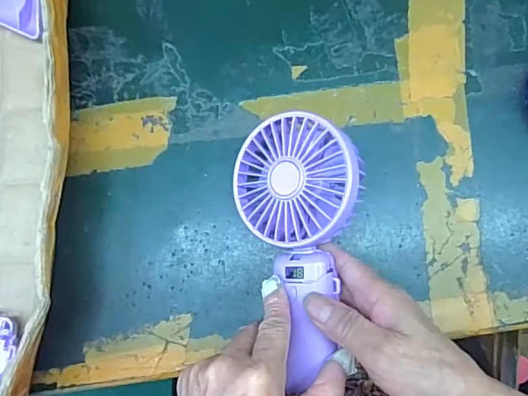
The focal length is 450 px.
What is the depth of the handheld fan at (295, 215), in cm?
30.8
